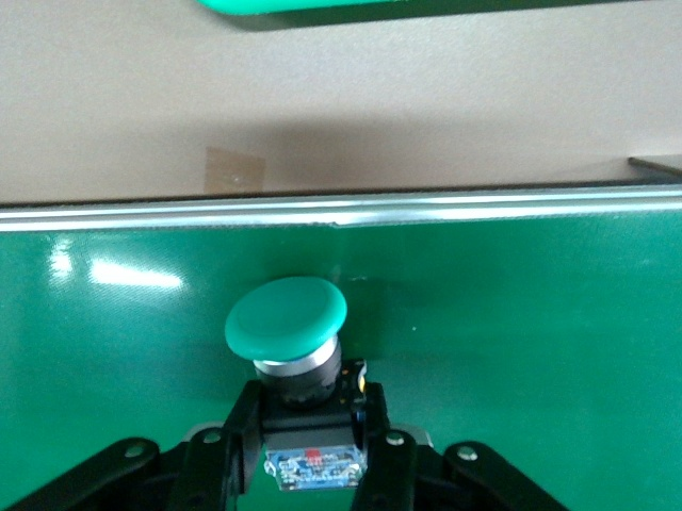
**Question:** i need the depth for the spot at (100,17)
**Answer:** 0.18 meters

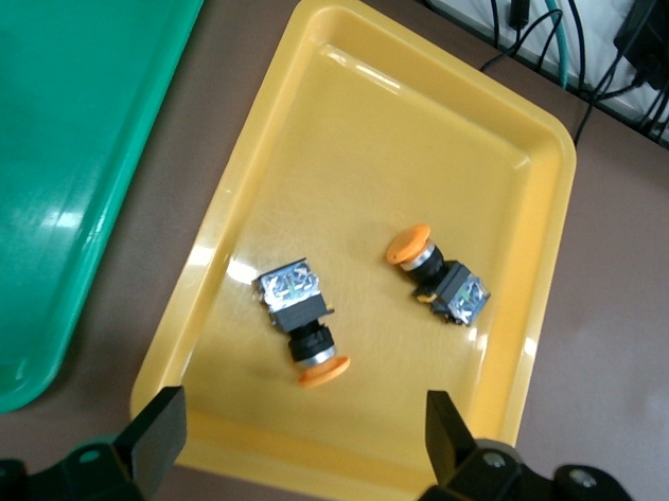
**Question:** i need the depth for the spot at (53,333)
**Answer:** 0.23 meters

